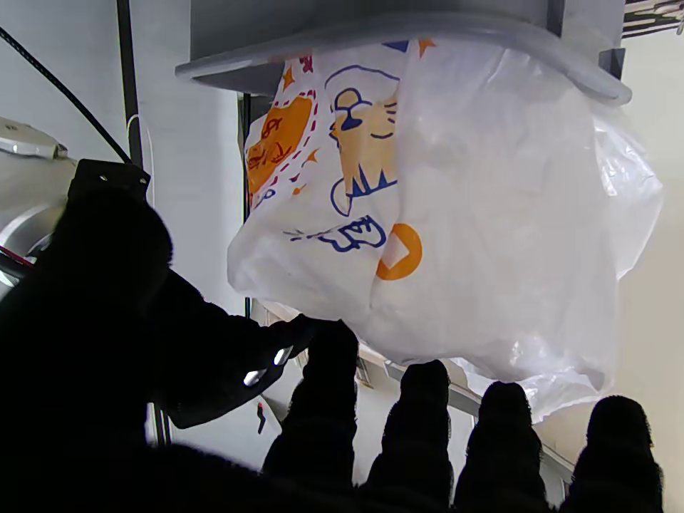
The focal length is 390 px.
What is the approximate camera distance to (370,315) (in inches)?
4.67

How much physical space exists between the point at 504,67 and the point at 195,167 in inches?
38.51

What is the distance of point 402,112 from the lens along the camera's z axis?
128 mm

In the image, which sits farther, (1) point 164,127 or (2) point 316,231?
(1) point 164,127

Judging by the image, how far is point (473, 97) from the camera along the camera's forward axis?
12.9 cm

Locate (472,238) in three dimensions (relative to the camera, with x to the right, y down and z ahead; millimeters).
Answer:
(43, -6, 126)

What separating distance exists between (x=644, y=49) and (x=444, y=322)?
0.51 meters

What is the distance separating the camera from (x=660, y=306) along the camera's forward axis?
0.43 metres

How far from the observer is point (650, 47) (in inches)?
16.71

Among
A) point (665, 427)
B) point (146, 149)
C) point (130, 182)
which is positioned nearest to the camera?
point (130, 182)

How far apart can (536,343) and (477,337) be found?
23 mm

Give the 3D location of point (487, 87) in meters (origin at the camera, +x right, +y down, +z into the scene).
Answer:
(0.050, -0.058, 0.130)

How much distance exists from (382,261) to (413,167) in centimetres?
3.2

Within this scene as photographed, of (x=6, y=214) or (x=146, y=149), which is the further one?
(x=146, y=149)

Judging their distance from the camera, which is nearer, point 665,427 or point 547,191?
point 547,191

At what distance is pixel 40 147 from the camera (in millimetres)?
337

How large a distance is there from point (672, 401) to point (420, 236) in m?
0.50

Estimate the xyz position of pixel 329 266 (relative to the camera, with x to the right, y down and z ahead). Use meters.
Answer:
(-0.004, 0.003, 0.122)

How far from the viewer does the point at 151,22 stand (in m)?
0.95

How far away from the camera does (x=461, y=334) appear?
12.3 cm

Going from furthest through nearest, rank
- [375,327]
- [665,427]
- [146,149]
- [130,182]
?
[146,149]
[665,427]
[130,182]
[375,327]

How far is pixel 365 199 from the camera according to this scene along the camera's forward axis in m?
0.12
